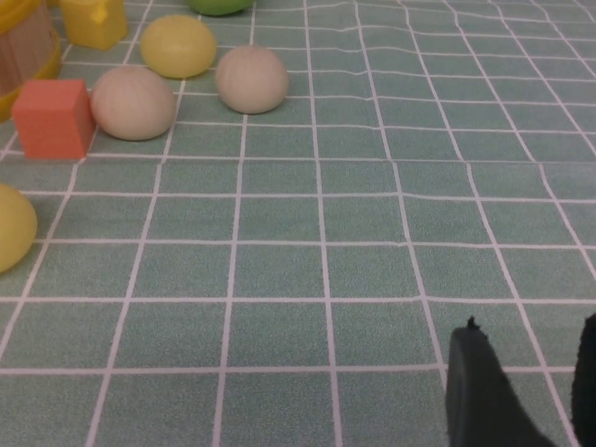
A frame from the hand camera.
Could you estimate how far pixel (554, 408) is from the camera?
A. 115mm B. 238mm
B. 238mm
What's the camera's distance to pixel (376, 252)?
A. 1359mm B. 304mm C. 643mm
B. 304mm
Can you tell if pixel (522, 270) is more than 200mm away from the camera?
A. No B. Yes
B. Yes
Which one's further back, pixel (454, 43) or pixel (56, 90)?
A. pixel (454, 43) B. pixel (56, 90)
A. pixel (454, 43)
